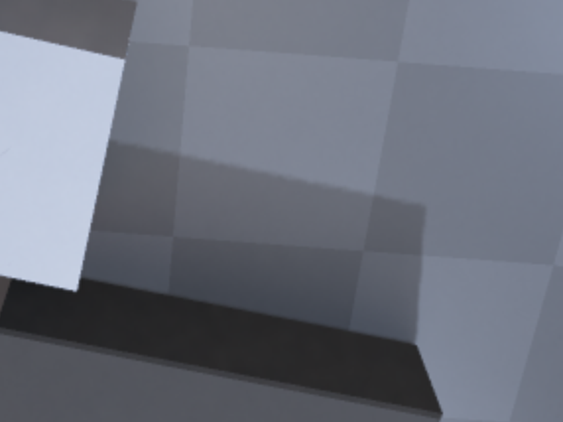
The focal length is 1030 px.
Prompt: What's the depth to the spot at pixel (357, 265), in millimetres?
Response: 208

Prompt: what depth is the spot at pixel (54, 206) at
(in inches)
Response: 6.2

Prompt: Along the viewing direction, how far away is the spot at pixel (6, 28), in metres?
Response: 0.147

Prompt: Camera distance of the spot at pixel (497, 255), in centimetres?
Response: 20.9

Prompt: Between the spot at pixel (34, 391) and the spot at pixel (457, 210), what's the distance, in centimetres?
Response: 8.8

